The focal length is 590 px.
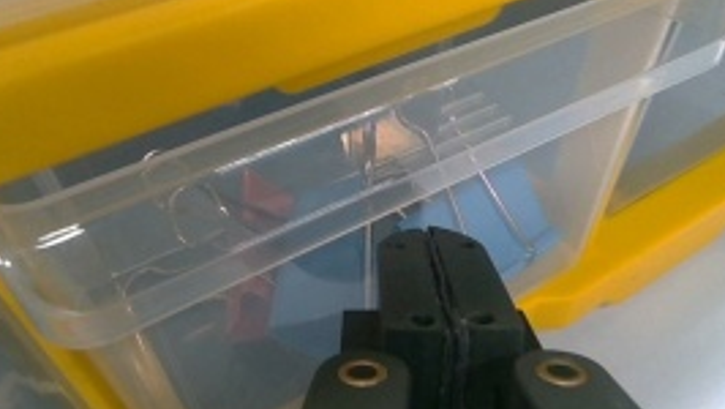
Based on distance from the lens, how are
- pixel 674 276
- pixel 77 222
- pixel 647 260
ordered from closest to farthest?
pixel 77 222, pixel 647 260, pixel 674 276

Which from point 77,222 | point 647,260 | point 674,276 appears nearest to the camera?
point 77,222

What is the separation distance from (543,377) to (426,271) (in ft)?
0.091

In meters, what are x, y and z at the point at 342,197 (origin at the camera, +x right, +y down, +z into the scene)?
(-0.003, -0.001, 0.088)

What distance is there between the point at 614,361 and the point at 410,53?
0.119m

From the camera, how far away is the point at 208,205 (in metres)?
0.077

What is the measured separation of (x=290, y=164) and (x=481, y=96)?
3.3 cm

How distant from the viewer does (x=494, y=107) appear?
9.6cm

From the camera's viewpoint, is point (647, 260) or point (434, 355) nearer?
point (434, 355)

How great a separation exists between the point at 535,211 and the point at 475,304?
2.24 inches

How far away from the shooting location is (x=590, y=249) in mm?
159

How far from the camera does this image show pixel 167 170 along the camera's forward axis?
7.3cm

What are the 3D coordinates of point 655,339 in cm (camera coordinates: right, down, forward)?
(8.5, 3.9, 16.9)

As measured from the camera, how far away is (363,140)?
0.085 meters

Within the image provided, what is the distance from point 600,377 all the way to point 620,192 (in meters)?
0.106

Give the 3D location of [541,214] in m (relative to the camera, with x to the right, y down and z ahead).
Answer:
(0.041, 0.002, 0.135)

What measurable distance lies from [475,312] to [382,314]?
13 millimetres

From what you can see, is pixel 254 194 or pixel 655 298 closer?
pixel 254 194

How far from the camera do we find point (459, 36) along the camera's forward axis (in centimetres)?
9.5

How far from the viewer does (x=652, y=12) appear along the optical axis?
0.346 ft

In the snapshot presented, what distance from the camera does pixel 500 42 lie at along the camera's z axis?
0.300 feet

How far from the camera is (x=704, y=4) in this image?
0.350ft

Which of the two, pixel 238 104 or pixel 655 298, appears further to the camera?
pixel 655 298
